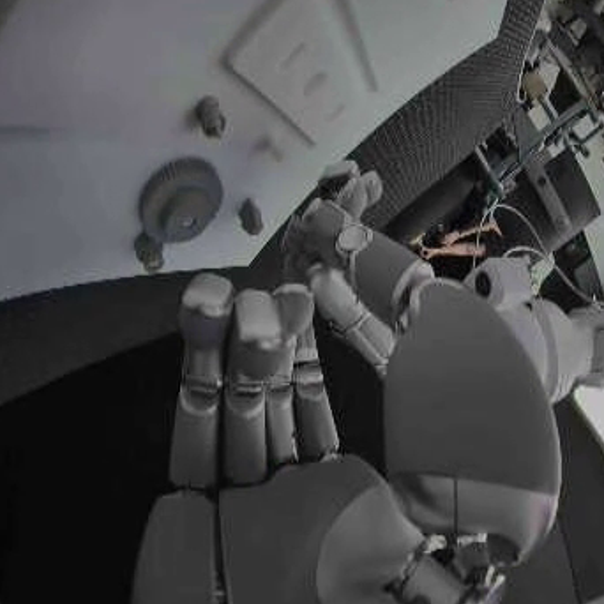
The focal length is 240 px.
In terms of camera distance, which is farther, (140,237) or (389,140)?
(389,140)

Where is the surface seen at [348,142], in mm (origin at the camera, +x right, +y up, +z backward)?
(43, 129, -218)

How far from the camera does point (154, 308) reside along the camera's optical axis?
0.262 meters

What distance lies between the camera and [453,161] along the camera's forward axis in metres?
0.432

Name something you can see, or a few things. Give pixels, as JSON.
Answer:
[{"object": "board", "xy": [82, 41]}]

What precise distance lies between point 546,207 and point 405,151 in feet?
3.134

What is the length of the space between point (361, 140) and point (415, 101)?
7.5 centimetres

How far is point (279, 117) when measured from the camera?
0.152m

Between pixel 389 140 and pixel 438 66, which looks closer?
pixel 438 66

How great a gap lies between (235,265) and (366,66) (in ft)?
0.765

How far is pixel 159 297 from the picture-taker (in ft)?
0.829

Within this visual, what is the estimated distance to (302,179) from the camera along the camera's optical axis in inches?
9.23

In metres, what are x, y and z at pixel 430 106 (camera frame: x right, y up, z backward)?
(0.146, 0.194, -0.226)

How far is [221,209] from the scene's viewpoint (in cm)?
20.1

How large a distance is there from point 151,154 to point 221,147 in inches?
1.87

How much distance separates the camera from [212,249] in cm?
24.4

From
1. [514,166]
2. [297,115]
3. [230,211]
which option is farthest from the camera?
[514,166]

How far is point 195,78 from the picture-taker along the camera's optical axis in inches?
3.90
